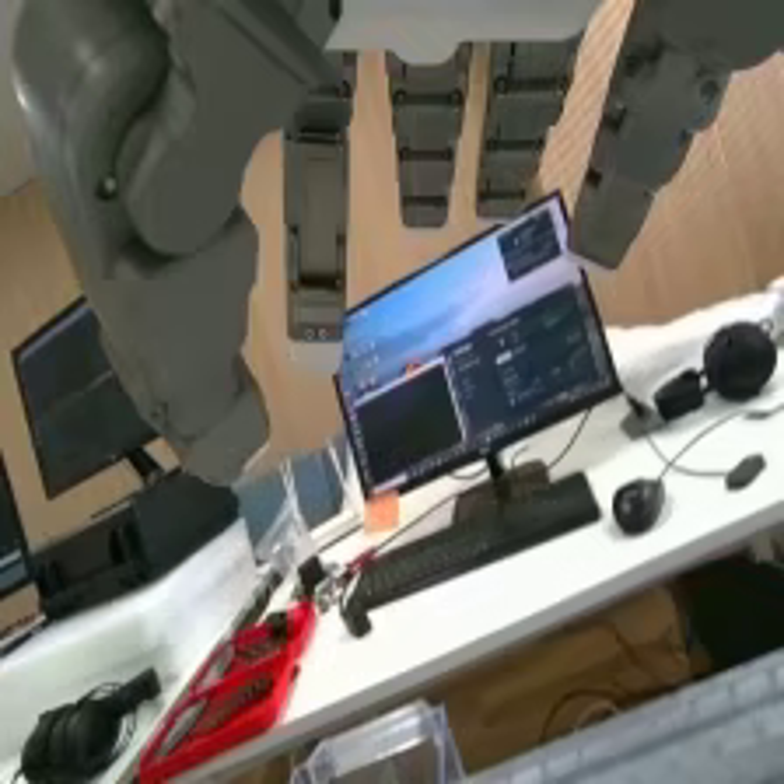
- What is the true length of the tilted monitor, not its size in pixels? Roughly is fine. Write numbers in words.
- Twenty-one inches.
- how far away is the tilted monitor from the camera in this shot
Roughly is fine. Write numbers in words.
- Thirty-eight inches.
